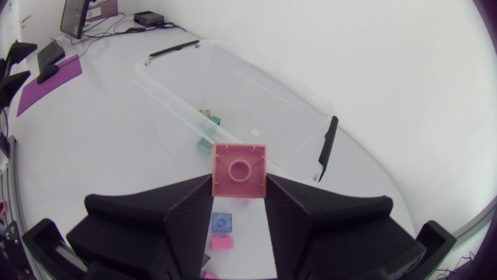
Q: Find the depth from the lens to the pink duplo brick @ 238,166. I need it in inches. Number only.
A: 4.0
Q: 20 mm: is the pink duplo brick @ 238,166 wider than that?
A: yes
